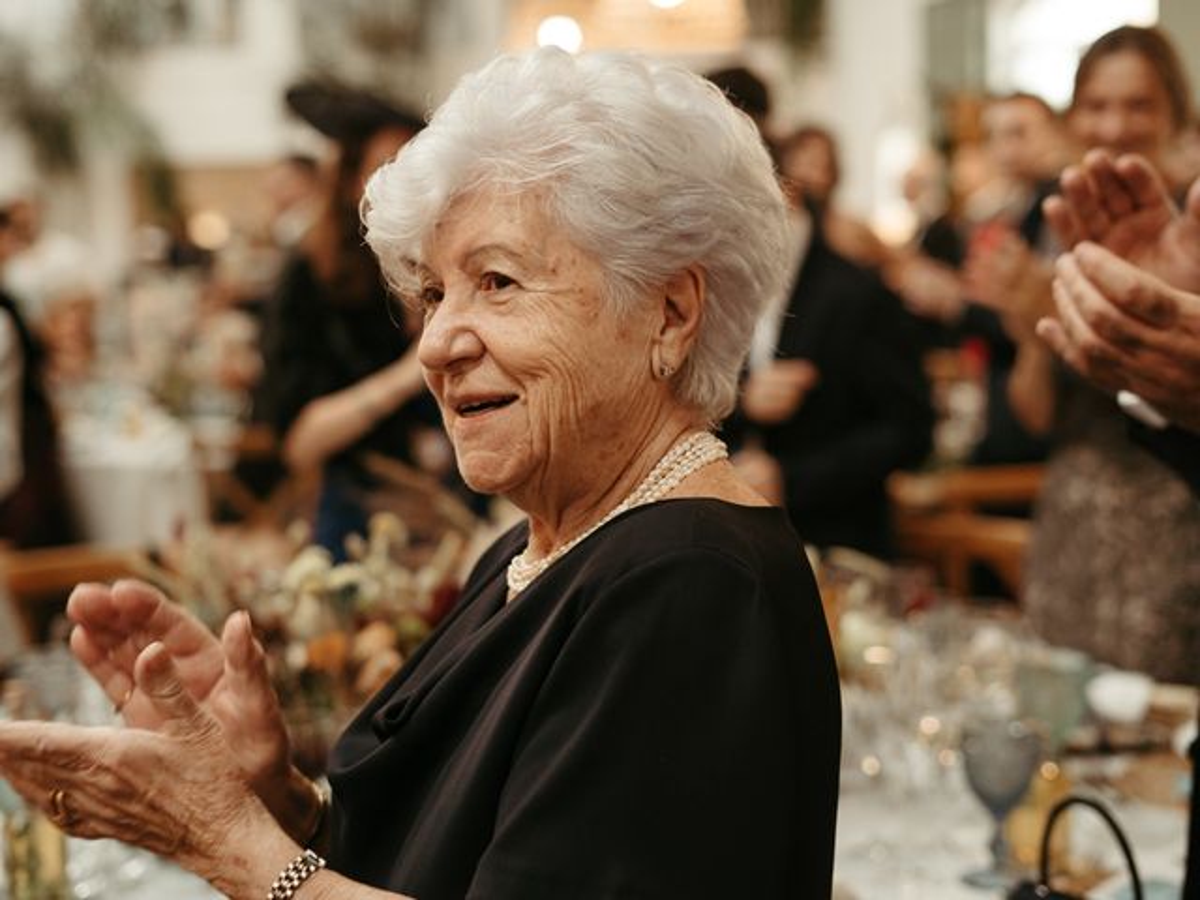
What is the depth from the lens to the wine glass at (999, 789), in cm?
209.4
